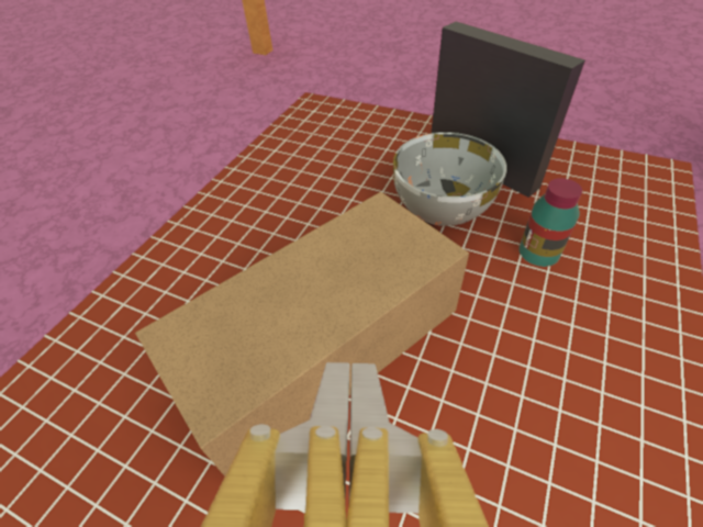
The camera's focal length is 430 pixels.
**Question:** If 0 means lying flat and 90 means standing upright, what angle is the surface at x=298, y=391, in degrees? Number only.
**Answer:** 90

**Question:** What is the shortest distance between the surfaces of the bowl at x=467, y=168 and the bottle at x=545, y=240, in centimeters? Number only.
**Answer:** 4.0

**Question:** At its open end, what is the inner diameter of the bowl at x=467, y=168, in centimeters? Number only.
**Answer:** 11.8

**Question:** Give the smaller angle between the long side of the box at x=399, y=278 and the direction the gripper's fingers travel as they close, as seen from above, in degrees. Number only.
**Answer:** 41

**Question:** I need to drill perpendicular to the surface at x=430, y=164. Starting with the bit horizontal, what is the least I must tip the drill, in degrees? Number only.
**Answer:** 25

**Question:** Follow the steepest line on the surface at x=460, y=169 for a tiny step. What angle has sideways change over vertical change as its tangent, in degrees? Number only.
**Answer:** 29

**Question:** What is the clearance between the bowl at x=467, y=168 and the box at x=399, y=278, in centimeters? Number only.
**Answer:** 4.4

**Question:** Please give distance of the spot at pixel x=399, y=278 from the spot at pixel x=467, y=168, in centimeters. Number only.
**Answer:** 25.0

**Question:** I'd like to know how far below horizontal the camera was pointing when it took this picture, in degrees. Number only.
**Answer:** 48

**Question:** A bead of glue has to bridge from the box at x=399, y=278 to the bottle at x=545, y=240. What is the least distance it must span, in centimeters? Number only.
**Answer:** 10.6

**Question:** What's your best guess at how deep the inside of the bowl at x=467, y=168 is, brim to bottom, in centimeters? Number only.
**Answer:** 6.3

